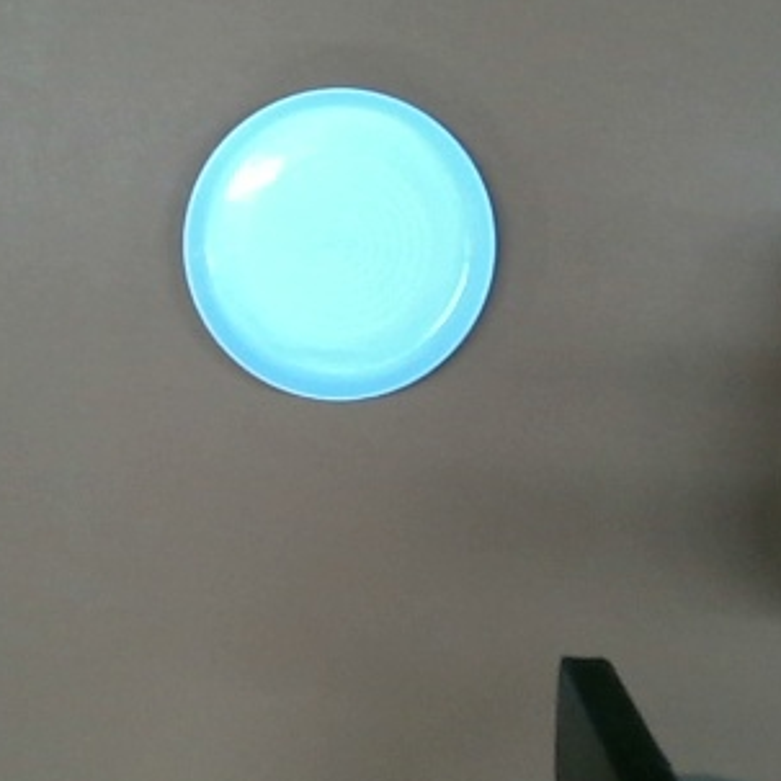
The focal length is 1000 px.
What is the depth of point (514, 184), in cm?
60.9
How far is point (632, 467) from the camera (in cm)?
62.5
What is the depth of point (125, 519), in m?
0.639
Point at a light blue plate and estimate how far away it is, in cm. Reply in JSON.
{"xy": [336, 220], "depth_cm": 60.7}
